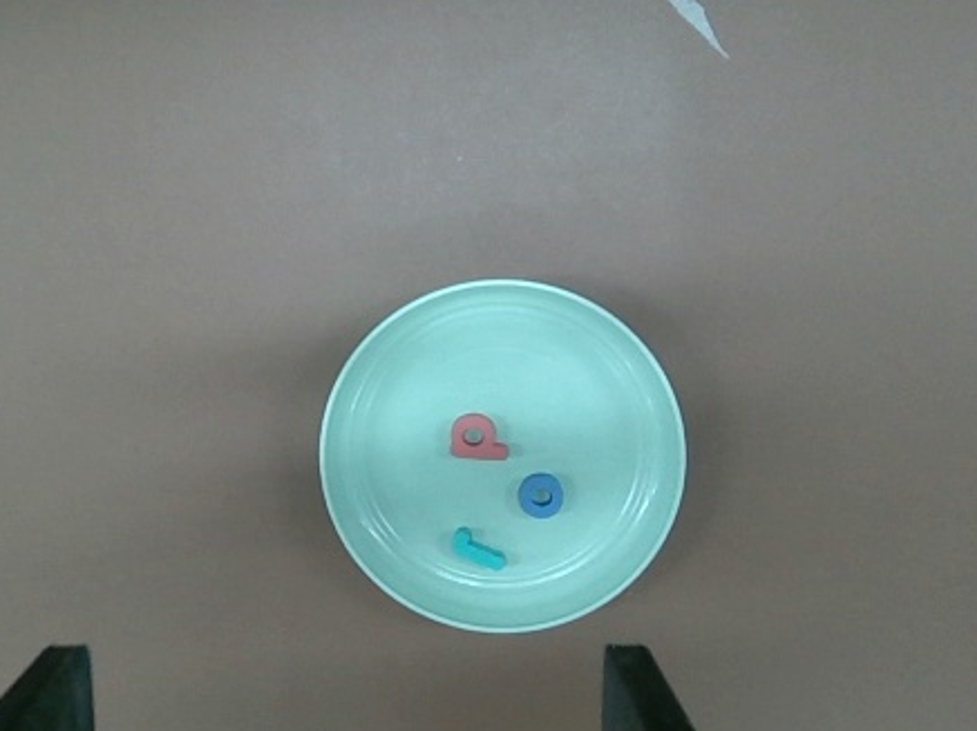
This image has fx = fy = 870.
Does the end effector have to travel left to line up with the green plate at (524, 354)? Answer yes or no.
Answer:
No
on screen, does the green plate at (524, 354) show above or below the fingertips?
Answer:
Above
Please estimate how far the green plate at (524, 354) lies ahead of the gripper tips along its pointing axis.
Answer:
0.319 m
